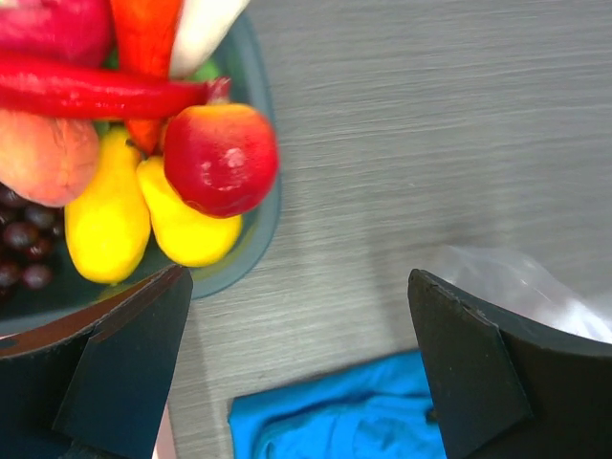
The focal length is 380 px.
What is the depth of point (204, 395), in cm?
34.3
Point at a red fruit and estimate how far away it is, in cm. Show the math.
Pixel: (222, 162)
Edge pixels: (164, 163), (279, 157)
Span in pixels = sqrt((279 - 164)^2 + (163 - 157)^2) = 115 px
Real span: about 7.0 cm
Distance from the camera = focal length * real span / span in pixels = 380 * 7.0 / 115 = 23.1 cm
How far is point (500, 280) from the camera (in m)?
0.39
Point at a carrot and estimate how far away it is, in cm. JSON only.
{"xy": [145, 23], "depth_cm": 20.8}
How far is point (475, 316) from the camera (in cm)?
9.5
